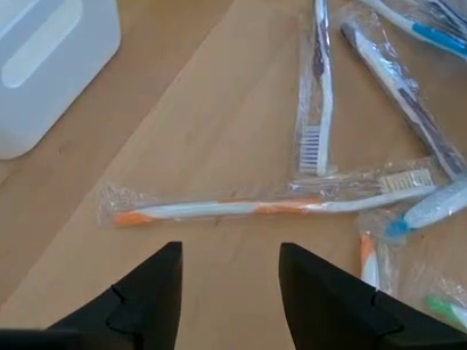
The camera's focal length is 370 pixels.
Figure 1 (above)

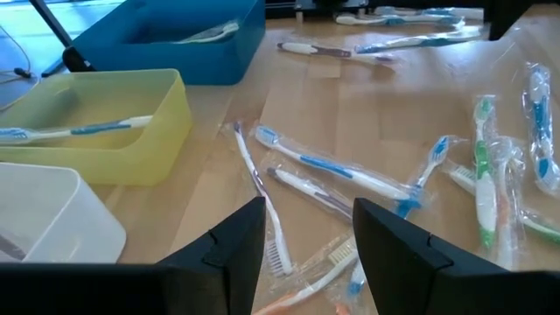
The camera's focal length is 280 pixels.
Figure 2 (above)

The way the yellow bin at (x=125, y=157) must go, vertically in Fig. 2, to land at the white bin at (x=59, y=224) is down.
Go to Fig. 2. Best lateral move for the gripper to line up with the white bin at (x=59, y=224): left.
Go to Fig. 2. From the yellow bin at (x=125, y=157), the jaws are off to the right as seen in the photo.
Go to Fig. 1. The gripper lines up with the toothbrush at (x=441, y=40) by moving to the right.
